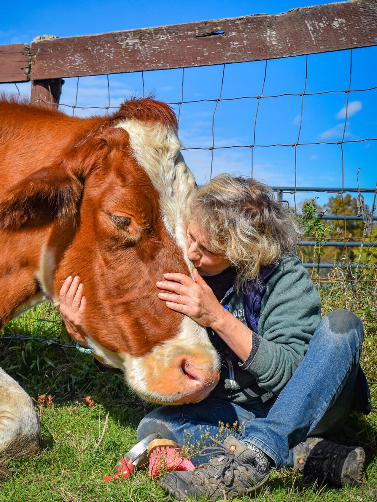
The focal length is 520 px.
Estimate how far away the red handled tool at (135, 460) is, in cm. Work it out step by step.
Edges: (106, 481), (158, 433)
Real span across the line of sight ≈ 37.5 cm
Span in the image = sqrt((158 - 106)^2 + (481 - 433)^2) = 71 px
Depth = focal length * real span / span in the image = 520 * 37.5 / 71 = 274.6 cm
